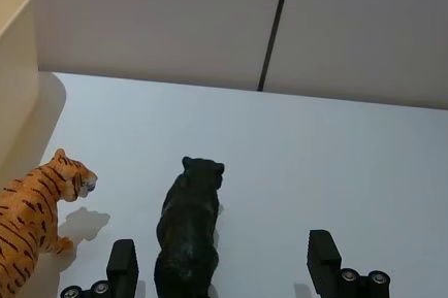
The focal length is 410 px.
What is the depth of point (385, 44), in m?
0.314
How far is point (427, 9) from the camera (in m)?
0.294
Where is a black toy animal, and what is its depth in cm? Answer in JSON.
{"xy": [187, 261], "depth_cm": 15.1}
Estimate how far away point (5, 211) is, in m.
0.153
